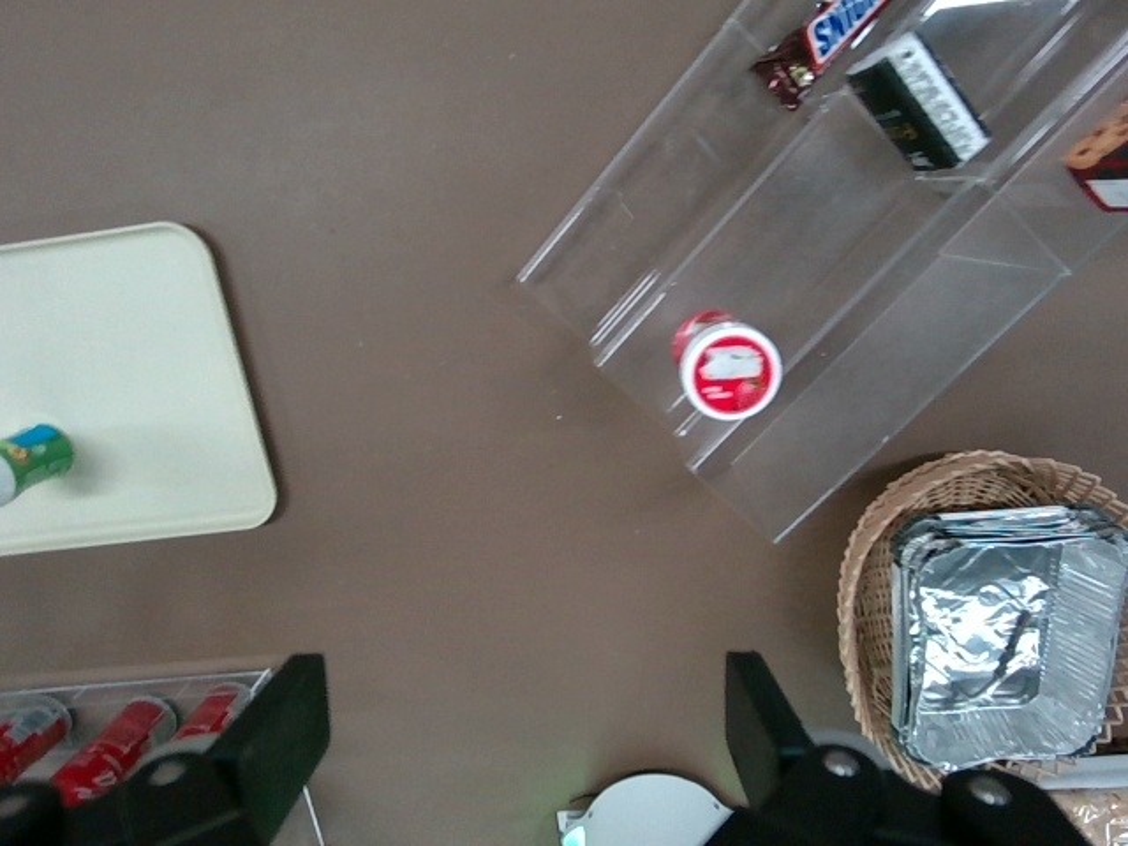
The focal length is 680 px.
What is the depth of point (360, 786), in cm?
69.4
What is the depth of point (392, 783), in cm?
69.1
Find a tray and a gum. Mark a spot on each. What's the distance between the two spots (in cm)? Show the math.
Tray: at (124, 371), depth ≈ 57.5 cm
Gum: at (32, 459), depth ≈ 55.7 cm
Difference in the image plane ≈ 9.8 cm
Depth difference = 57.5 - 55.7 = 1.8 cm
Straight-line distance = √(difference in the image plane² + depth difference²) = √(9.8² + 1.8²) = 10.0 cm
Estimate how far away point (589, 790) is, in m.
0.683
